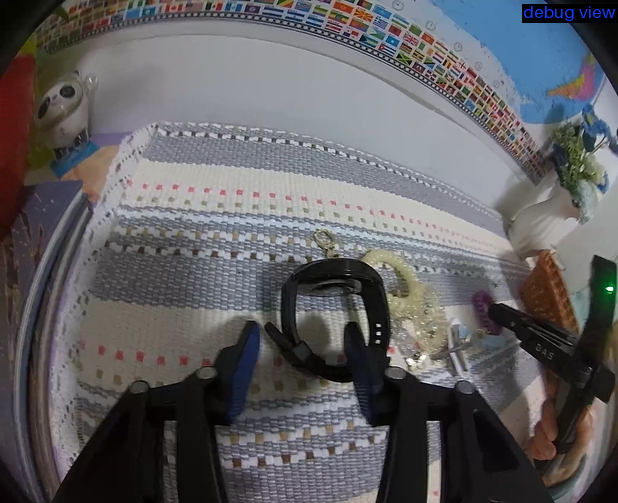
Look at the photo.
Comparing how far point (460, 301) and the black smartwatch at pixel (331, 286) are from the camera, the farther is point (460, 301).
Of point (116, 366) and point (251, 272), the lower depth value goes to point (116, 366).
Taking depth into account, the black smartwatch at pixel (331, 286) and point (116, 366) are 13.0 cm apart.
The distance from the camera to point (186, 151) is 17.3 cm.
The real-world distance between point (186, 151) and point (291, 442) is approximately 22.7 cm.
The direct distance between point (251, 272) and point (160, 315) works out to 6.2 cm.
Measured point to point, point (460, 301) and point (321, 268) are 17.0 cm apart.
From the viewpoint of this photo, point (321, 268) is 11.9 cm away.
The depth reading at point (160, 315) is 11.4 cm.
